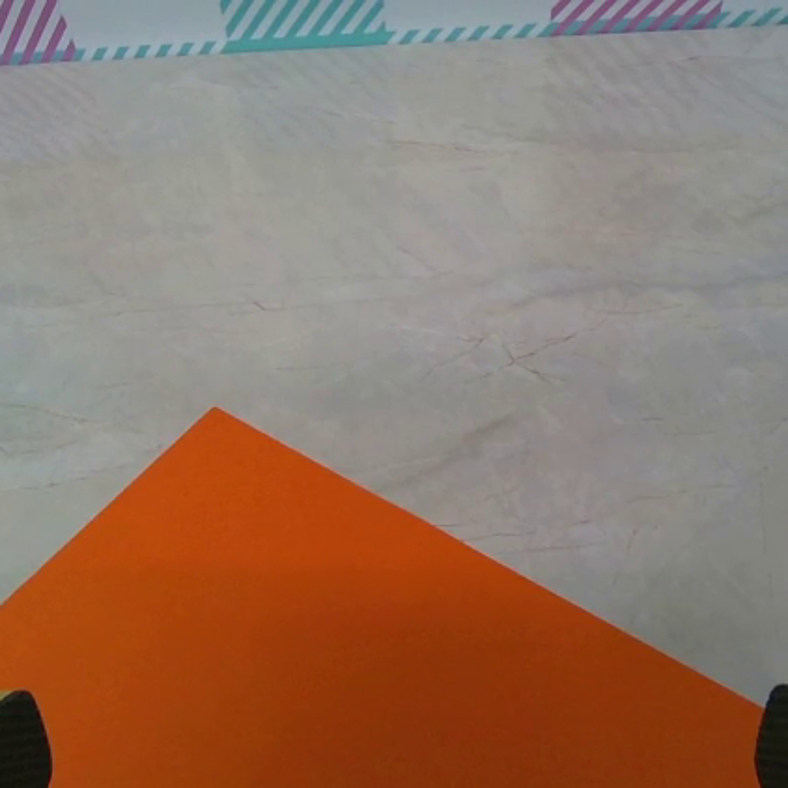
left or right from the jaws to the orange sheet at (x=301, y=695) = Left.
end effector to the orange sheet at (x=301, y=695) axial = 0.055m.
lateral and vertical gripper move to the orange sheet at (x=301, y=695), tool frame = 0.022m left; 0.049m down.
